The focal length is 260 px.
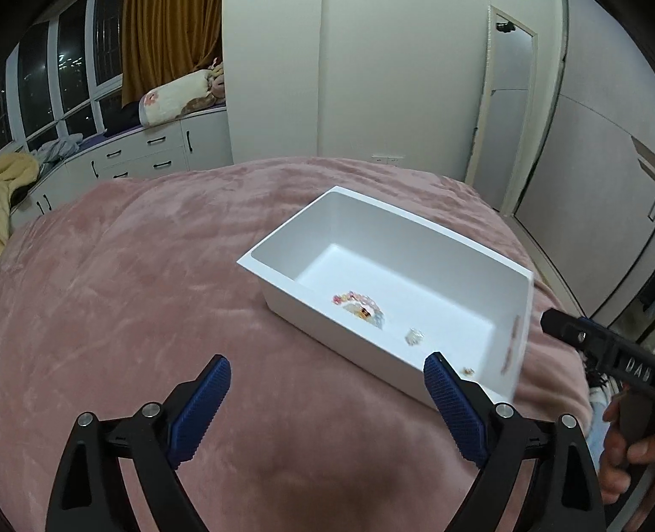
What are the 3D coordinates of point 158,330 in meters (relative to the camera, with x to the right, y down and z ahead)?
(-0.225, 0.082, 0.288)

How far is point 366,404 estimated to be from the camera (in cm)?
24.2

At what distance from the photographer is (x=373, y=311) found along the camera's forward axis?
332 millimetres

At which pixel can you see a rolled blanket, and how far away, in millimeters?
(178, 98), 1029 millimeters

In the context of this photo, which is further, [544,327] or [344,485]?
[344,485]

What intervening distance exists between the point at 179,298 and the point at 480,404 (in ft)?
1.21

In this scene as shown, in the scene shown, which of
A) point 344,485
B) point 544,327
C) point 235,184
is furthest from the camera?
point 235,184

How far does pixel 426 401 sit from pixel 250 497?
0.677ft

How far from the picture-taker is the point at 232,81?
821 mm

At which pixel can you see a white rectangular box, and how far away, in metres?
(305, 320), 0.276 metres

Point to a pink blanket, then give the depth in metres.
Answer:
[130,299], 0.315 metres

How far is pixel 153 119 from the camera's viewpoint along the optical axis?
1.05 m

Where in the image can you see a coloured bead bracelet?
(359, 305)

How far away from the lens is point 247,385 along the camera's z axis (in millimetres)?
255

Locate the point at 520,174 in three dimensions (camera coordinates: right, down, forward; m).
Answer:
(1.251, -0.623, 1.288)

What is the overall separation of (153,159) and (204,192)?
3.952 feet

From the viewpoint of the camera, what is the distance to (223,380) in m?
0.10

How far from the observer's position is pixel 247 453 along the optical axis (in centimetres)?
20.4

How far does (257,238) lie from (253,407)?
26.7cm

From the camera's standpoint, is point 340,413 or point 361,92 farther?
point 361,92

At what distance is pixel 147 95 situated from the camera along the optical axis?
38.96 inches
